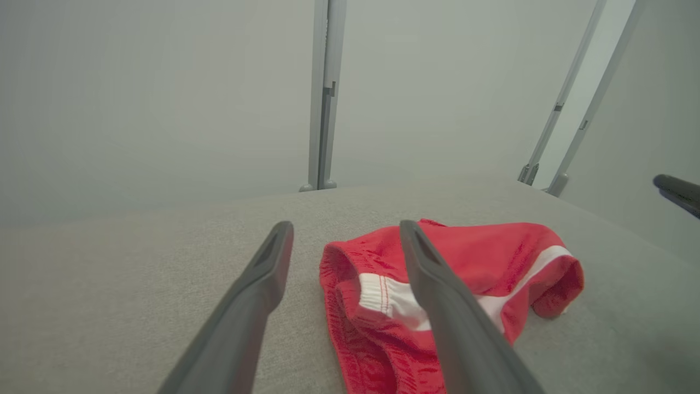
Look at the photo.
distance camera the surface at x=305, y=46
Use centimetres. Answer in JSON.
Answer: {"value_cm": 55.7}
depth check: the surface at x=56, y=218 vs the surface at x=511, y=270, which is farther
Answer in JSON.
Answer: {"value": "surface at x=56, y=218"}
Estimate how far from the lens the surface at x=635, y=225 is. Use centimetres. Answer in JSON.
Answer: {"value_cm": 85.2}
